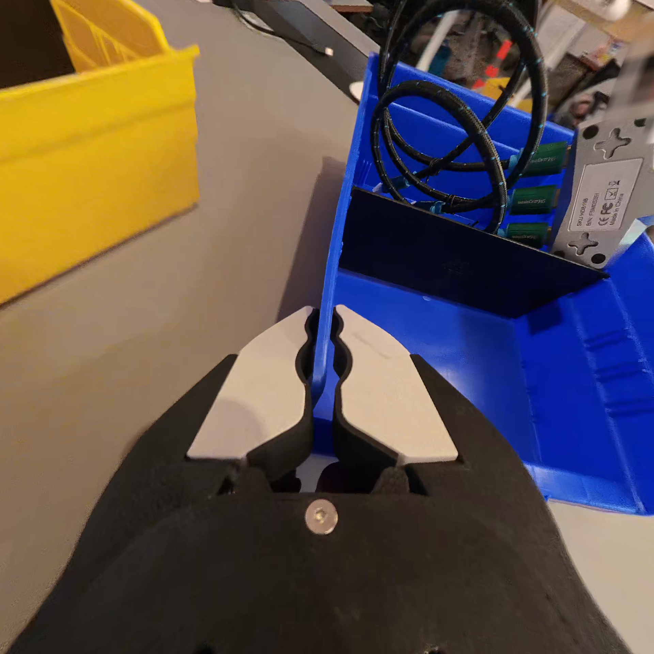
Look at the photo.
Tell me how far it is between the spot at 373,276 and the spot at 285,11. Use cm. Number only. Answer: 55.6
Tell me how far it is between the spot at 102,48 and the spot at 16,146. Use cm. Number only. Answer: 12.0
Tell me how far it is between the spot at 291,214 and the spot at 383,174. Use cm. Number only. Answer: 9.3
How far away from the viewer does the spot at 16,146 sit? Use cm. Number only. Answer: 12.2
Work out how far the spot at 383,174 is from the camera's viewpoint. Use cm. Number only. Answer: 21.2
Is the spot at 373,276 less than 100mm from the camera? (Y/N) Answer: N
